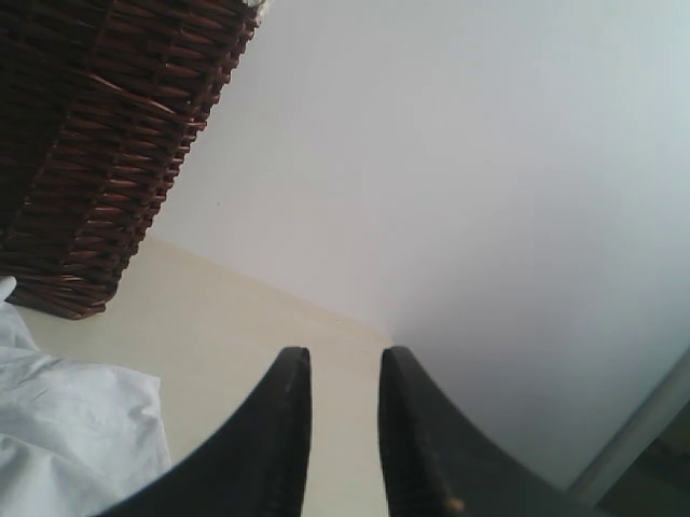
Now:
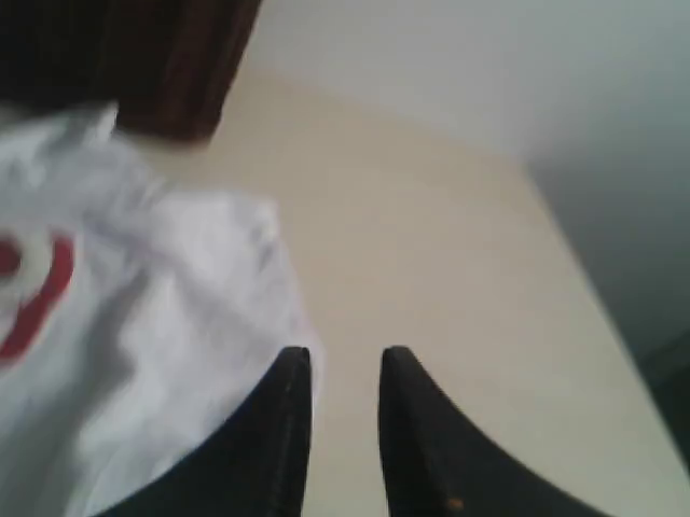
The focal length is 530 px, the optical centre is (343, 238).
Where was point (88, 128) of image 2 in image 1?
out of view
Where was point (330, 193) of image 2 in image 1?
[217, 361]
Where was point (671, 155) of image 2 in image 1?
[512, 327]
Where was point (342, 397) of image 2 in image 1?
out of view
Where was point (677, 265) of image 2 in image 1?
[534, 427]
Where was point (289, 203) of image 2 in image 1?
[177, 371]
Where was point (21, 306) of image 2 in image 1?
out of view
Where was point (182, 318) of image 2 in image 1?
[62, 487]
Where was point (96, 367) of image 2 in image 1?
out of view
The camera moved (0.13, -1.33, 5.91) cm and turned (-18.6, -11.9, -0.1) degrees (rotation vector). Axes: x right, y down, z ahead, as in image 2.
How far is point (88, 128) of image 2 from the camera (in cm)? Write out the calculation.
Match in image 1: out of view, so can't triangulate
Estimated depth ≈ 40.2 cm
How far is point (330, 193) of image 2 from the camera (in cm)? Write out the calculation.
Match in image 1: (217, 361)
Lens distortion: small
Corrected for the turn = (217, 361) rotated by (18.6, 11.9, 0.1) degrees = (332, 185)
Disparity in y = 185 - 193 = -8 px, too small to triangulate
Estimated depth ≈ 50.4 cm
